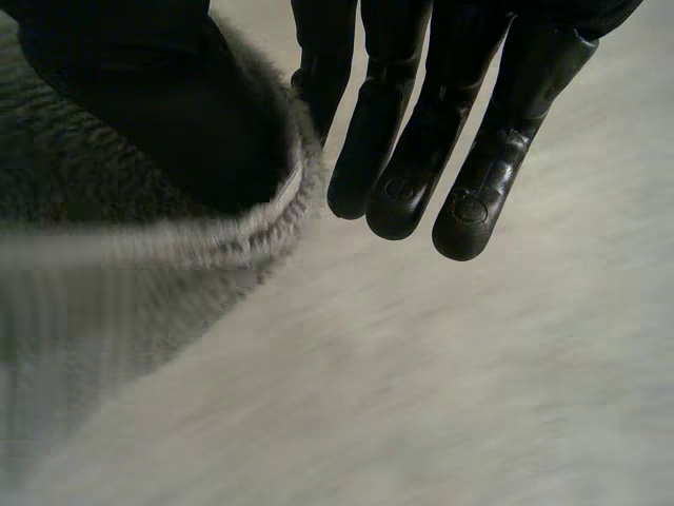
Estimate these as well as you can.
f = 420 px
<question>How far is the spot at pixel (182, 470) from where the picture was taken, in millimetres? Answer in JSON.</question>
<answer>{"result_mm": 256}</answer>
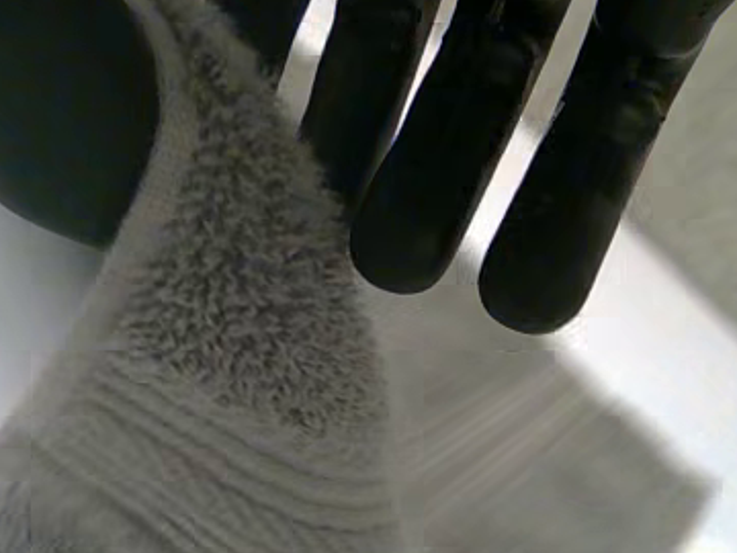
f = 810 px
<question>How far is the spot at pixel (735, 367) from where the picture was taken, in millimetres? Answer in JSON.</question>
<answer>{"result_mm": 590}</answer>
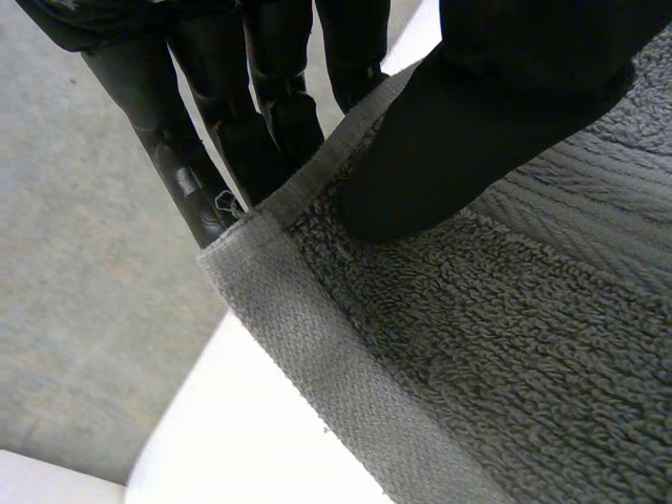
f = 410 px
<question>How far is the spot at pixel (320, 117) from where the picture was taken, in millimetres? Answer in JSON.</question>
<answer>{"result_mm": 629}</answer>
